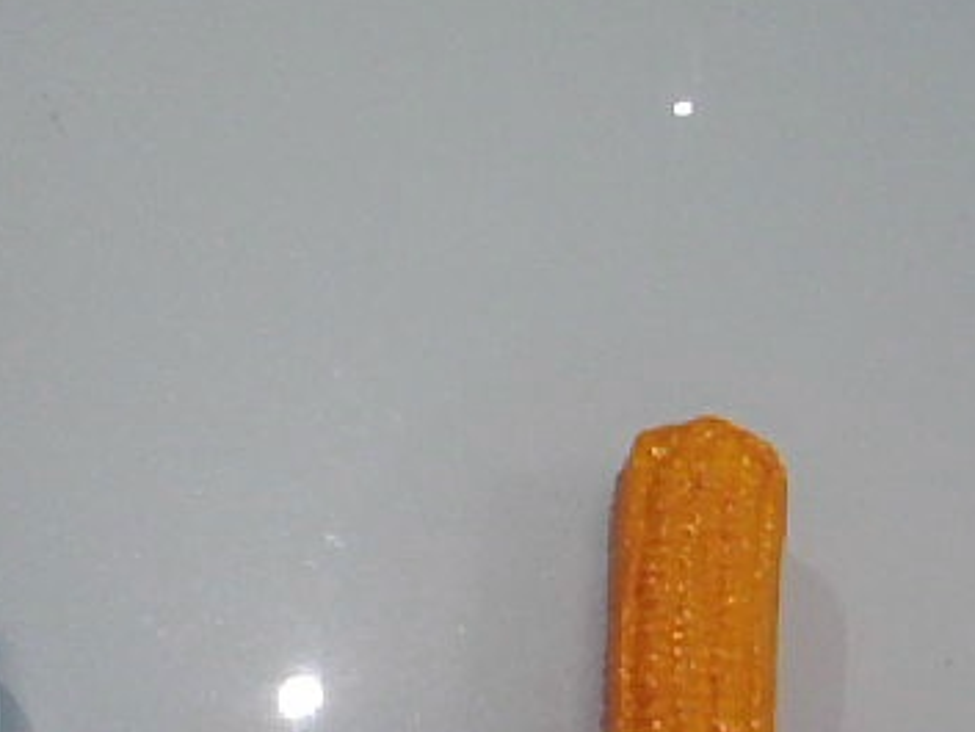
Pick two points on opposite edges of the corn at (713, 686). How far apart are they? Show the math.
Physical size ~ 3.9 cm
Opposite edges: (609, 682), (774, 689)
Size in pixels = sqrt((774 - 609)**2 + (689 - 682)**2) = 165 px
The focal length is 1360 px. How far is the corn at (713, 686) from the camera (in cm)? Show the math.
Distance = focal length * physical size / size in pixels = 1360 * 3.9 / 165 = 32.1 cm
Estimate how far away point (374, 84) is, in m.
0.538
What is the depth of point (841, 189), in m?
0.471
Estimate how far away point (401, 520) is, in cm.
40.3
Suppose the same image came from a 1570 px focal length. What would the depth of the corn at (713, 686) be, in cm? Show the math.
Distance = focal length * physical size / size in pixels = 1570 * 3.9 / 165 = 37.1 cm
